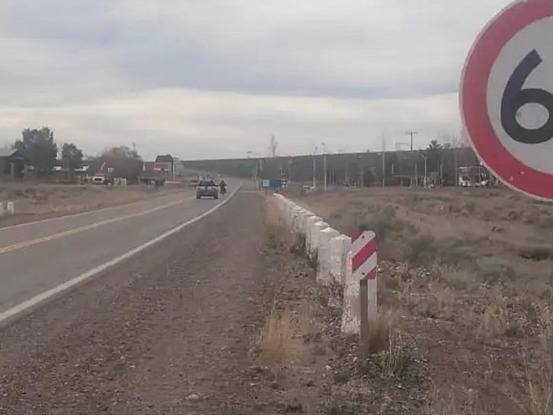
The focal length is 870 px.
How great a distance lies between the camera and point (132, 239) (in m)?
24.8

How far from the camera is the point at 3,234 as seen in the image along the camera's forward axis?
2691 centimetres

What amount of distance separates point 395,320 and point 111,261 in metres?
9.89

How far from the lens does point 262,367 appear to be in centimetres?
781

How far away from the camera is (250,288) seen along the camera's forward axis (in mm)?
13683

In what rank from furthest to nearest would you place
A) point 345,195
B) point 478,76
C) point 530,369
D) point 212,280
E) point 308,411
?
point 345,195, point 212,280, point 530,369, point 308,411, point 478,76

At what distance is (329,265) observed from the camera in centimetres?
1251

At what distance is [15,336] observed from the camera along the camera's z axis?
9.52m

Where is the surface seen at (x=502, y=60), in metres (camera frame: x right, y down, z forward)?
(0.76, -0.49, 2.88)

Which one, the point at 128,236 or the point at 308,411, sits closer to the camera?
the point at 308,411

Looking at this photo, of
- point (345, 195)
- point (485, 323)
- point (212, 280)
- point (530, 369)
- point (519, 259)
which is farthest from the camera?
point (345, 195)

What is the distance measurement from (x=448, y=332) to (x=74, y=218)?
2941cm

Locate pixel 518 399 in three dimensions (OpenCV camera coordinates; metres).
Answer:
(1.80, 1.43, 6.46)

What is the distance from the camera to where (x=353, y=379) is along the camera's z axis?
7.08 m

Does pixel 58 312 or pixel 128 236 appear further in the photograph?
pixel 128 236

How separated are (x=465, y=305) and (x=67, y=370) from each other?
240 inches

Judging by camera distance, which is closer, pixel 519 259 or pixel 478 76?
pixel 478 76

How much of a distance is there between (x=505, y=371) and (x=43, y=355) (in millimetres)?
4306

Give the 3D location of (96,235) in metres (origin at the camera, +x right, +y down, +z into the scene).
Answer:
(-5.31, 0.83, 26.01)

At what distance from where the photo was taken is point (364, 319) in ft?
26.5

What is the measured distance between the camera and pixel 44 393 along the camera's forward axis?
6936 mm

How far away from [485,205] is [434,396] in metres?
54.6

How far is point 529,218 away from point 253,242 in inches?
1101
